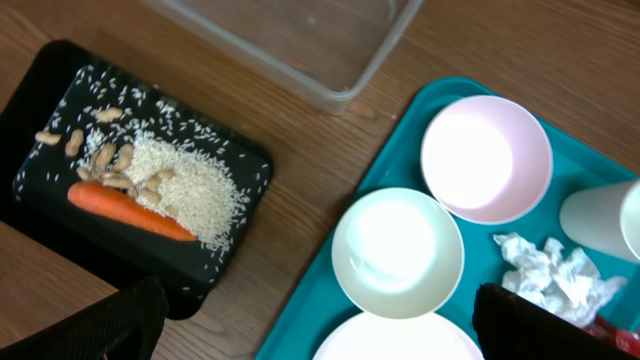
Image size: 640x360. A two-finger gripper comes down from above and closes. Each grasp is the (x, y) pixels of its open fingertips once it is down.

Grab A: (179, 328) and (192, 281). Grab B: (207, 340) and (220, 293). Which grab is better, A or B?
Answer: A

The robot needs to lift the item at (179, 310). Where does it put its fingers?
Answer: [[164, 298], [209, 310]]

